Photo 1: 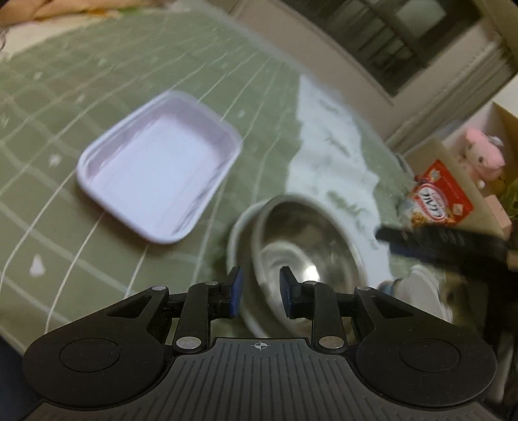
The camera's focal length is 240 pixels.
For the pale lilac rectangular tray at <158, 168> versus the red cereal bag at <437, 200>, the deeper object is the red cereal bag.
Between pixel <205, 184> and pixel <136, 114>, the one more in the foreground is pixel <136, 114>.
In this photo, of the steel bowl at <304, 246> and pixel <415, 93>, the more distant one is pixel <415, 93>.
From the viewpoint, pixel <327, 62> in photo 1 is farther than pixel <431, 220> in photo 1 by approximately 111.6 centimeters.
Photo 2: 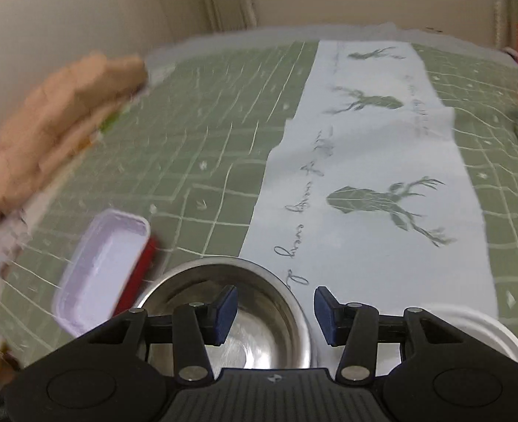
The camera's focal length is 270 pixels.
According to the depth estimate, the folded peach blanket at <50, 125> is 56.9 centimeters from the camera.
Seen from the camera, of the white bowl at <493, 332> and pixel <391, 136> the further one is pixel <391, 136>.
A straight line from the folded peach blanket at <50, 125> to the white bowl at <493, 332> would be 96.7 centimeters long.
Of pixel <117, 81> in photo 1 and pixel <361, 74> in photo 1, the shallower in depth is pixel <117, 81> in photo 1.
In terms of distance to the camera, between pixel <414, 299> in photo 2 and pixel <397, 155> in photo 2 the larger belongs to pixel <397, 155> in photo 2.
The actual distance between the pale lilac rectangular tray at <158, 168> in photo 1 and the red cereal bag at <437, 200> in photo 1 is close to 79.2 centimeters.
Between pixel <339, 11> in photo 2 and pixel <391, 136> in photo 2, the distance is 175.9 centimeters.
